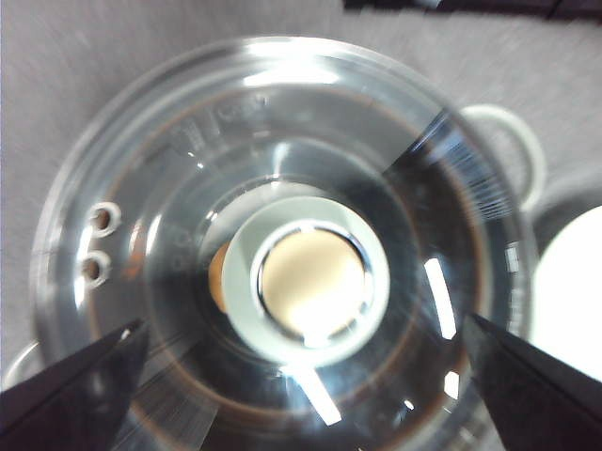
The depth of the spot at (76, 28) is 35.0 centimetres.
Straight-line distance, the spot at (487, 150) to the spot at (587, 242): 21.2 centimetres.
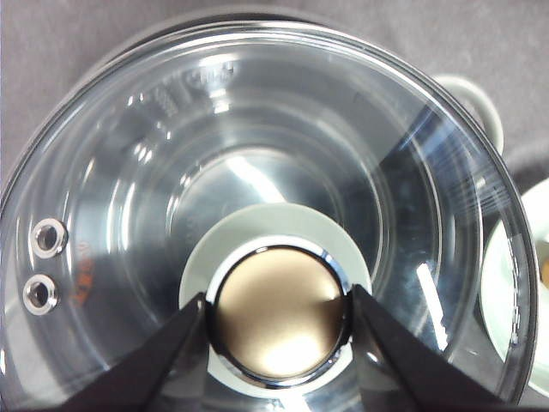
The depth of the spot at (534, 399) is 35.5 centimetres.
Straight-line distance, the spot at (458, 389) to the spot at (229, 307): 6.2 centimetres.
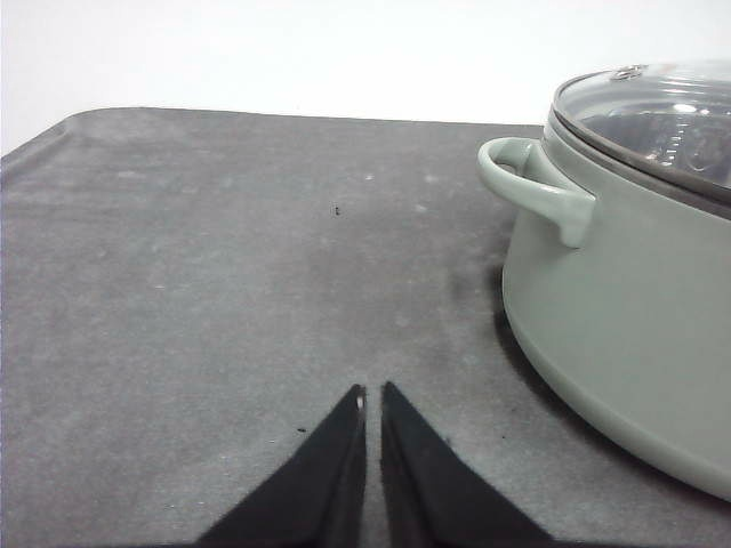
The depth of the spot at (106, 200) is 46.5 centimetres.
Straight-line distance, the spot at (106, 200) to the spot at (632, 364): 44.0 centimetres.
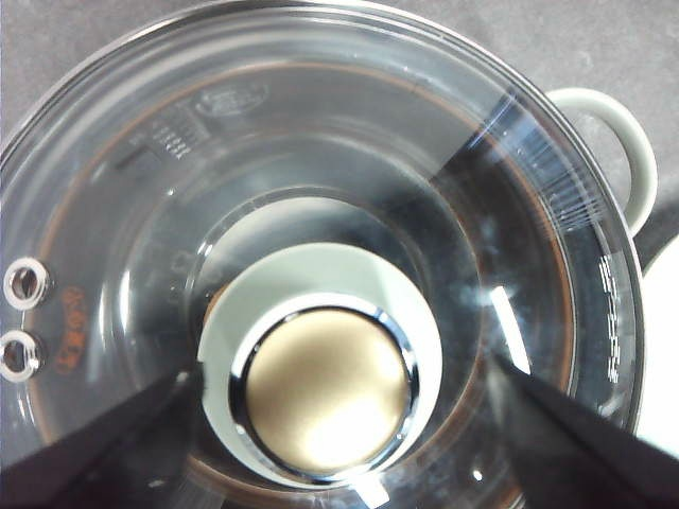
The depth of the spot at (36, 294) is 16.5 centimetres.
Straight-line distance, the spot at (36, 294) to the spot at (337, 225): 15.3 centimetres.
